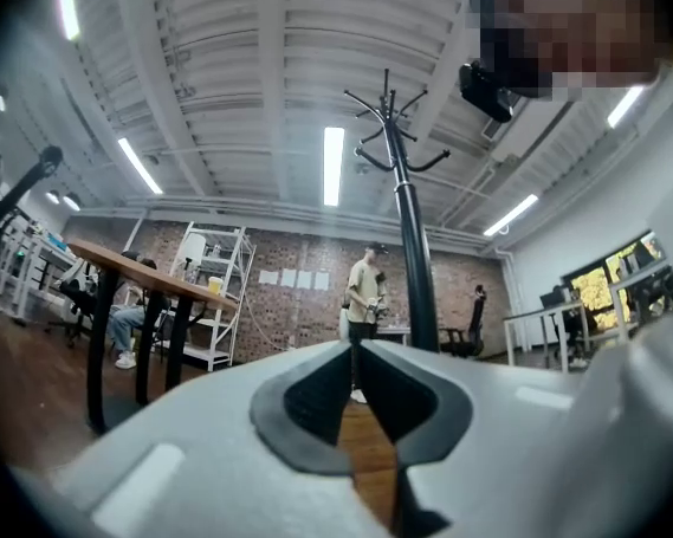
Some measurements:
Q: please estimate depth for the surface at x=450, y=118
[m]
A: about 1.407 m
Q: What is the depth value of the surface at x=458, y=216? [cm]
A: about 269.9 cm
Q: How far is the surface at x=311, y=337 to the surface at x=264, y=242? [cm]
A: about 169.2 cm
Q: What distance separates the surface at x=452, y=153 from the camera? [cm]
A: about 181.2 cm
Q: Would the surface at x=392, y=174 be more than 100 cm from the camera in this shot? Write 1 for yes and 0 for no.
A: 1
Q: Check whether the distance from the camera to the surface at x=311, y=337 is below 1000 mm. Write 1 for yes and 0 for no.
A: 0
